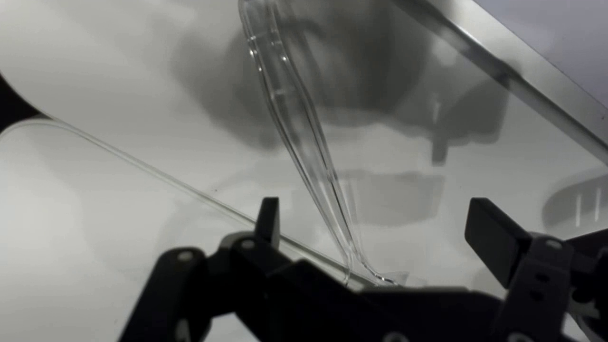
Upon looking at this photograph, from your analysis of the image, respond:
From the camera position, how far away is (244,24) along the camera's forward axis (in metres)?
0.179

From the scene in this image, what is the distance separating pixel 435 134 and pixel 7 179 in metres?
0.273

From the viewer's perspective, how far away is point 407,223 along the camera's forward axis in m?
0.225

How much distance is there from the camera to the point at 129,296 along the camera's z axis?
27.4 centimetres

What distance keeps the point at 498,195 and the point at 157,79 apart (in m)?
0.210

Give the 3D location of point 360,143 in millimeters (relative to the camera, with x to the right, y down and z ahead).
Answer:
(31, -17, 203)

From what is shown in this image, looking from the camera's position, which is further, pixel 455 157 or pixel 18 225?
pixel 18 225

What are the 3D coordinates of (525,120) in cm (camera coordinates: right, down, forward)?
(11.9, -2.8, 19.0)

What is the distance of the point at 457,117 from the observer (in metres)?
0.192

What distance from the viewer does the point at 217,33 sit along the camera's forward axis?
7.15 inches

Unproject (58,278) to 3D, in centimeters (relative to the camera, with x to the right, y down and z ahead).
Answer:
(-19.2, 8.2, 26.9)

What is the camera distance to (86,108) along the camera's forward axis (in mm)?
204

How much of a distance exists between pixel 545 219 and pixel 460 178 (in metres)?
0.061

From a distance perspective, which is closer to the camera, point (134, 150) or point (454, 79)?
point (454, 79)

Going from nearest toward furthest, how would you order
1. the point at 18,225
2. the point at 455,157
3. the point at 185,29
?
the point at 185,29 < the point at 455,157 < the point at 18,225

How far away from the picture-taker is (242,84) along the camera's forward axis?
193 millimetres

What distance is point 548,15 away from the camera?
0.546 ft

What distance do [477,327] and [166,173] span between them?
0.193 metres

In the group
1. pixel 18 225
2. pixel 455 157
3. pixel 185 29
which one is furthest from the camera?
pixel 18 225

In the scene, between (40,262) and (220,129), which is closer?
(220,129)

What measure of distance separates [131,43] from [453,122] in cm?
18.0

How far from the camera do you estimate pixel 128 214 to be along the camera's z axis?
23.8 cm
